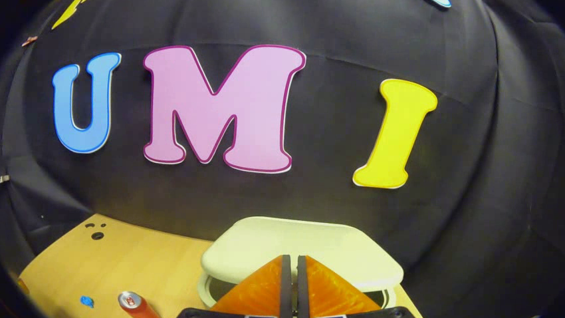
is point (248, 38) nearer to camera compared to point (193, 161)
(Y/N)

Y

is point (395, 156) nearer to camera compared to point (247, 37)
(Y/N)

N

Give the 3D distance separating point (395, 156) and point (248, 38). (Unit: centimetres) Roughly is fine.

43

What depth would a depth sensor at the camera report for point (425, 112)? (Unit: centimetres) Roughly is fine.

41

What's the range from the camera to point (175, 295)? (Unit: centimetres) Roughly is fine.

37

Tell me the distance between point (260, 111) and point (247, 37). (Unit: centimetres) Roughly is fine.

18

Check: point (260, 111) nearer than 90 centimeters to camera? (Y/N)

Y

